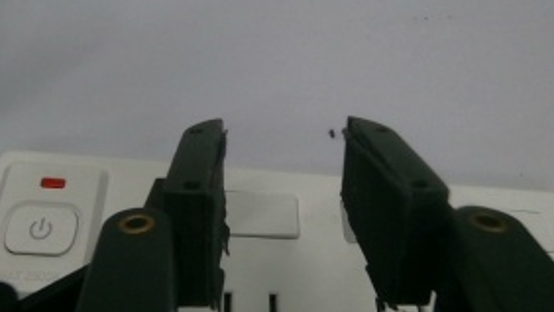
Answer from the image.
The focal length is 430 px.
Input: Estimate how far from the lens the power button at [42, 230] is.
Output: 0.112 m.
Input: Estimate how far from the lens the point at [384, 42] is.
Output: 0.216 m.
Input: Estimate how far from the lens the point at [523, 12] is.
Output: 0.255 m.
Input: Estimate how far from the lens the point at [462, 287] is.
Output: 0.071 m.
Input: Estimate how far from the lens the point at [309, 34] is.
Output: 0.207 m.
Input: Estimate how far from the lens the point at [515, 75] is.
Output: 0.227 m.
